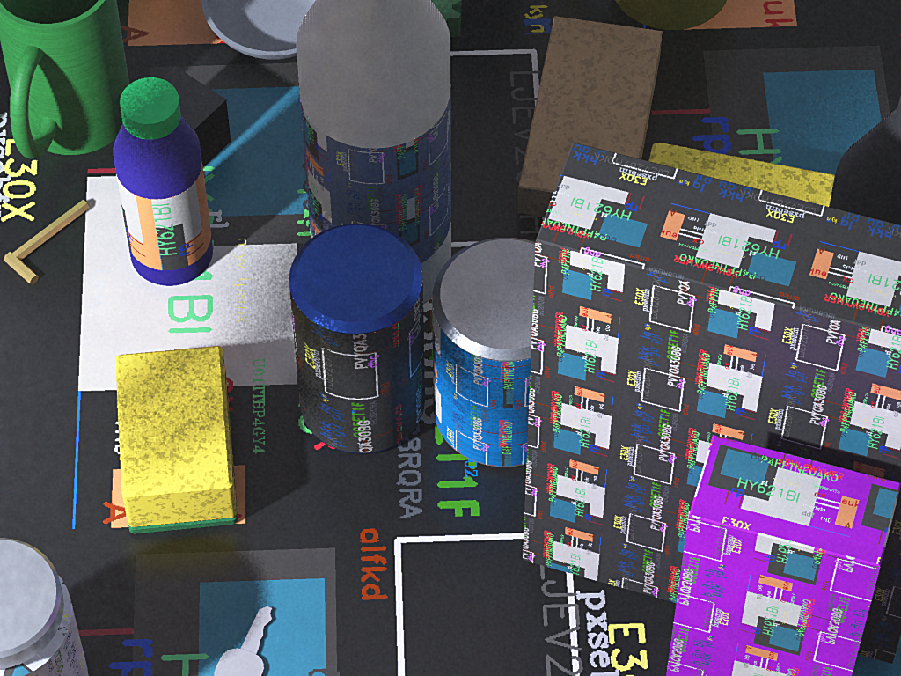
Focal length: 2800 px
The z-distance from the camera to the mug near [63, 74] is 1.51 meters.
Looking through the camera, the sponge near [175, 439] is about 1.42 meters away.
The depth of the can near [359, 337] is 1.37 meters.
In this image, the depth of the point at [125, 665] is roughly 1.40 meters.
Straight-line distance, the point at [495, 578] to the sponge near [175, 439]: 0.18 meters.
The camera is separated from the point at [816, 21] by 1.62 meters.
